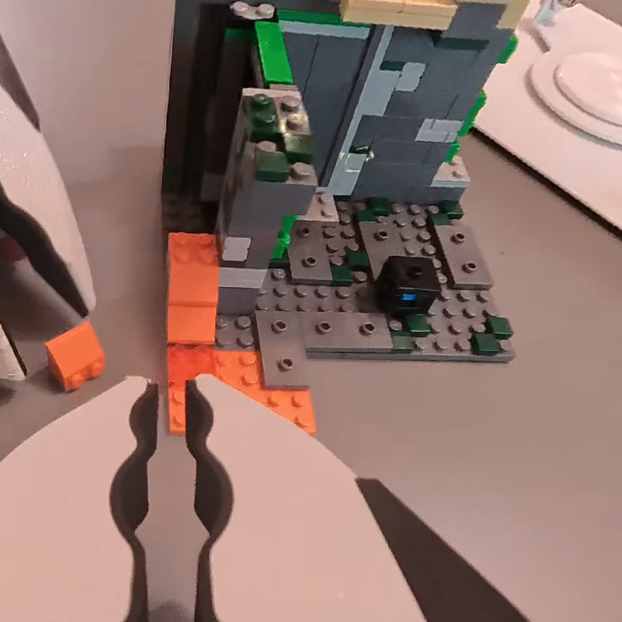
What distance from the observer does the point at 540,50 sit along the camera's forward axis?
402 millimetres

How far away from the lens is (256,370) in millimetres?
203

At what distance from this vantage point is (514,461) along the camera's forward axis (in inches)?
8.33

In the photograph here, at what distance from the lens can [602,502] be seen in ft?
0.691

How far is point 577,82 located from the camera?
1.213 ft

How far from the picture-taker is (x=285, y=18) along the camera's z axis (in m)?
0.211

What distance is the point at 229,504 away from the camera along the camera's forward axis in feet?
0.281

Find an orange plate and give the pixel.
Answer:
(275, 400)

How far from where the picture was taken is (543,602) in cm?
18.0
